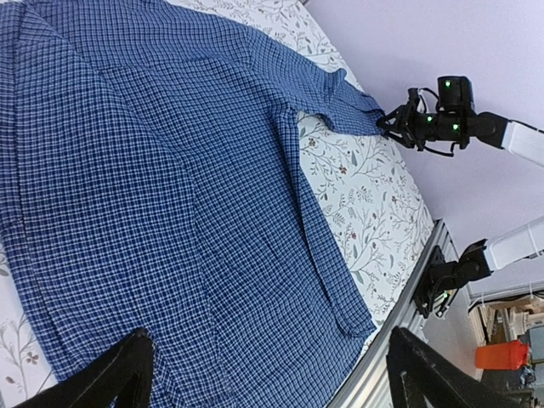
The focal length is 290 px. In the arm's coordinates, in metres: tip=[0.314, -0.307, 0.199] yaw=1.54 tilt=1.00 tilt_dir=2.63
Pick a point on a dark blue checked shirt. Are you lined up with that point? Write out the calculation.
Dark blue checked shirt: at (159, 208)
Where the gripper would land if lowered vertically: (152, 321)
Offset right in the picture: about -0.003 m
Offset up in the picture: about 0.109 m
Picture right, in the arm's axes = (cos(yaw), sin(yaw)) = (cos(1.54), sin(1.54)) = (0.031, 1.000)
Picture up, in the arm's axes = (-sin(yaw), cos(yaw)) = (-1.000, 0.031)
Move = offset right * picture right + offset up * picture up = -0.003 * (0.031, 1.000) + 0.109 * (-1.000, 0.031) = (-0.109, 0.000) m
Target = tip + move = (0.314, -0.307) + (-0.109, 0.000) = (0.205, -0.307) m
Distance to move = sqrt((-0.109)^2 + 0.000^2) = 0.109 m
Lined up (within 0.02 m)? 0.109 >= 0.02, so no
